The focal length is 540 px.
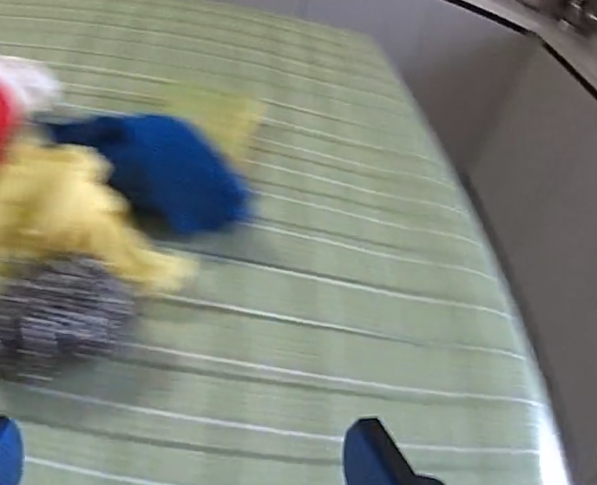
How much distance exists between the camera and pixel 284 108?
45.1 centimetres

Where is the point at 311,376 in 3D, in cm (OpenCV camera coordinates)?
(0.8, 6.7, 26.0)

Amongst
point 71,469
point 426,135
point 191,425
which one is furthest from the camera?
point 426,135

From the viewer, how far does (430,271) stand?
0.351 m

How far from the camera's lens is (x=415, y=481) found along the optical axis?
9.0 centimetres

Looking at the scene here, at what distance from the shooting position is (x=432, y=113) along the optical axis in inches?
77.70

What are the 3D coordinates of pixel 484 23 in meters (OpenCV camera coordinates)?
(0.699, -0.776, 1.714)

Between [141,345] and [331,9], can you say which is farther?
[331,9]

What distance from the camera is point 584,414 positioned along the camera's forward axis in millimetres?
1324

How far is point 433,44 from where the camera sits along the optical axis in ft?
5.795

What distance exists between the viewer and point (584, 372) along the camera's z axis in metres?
1.367

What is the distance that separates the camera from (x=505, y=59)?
1812mm

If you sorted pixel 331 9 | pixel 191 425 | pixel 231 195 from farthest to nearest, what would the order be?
pixel 331 9 > pixel 231 195 > pixel 191 425

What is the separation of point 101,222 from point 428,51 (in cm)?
177.3

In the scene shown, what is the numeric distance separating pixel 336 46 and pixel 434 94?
142.3 cm

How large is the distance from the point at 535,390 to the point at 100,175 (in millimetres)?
293

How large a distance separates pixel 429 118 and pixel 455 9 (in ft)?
1.485

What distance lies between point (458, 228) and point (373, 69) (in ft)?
0.878

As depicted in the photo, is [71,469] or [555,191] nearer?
[71,469]

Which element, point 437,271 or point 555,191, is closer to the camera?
point 437,271

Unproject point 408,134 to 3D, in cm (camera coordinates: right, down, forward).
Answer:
(10.5, -10.0, 48.5)

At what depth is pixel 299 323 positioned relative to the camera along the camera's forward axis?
0.926ft

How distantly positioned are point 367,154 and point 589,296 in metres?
1.288
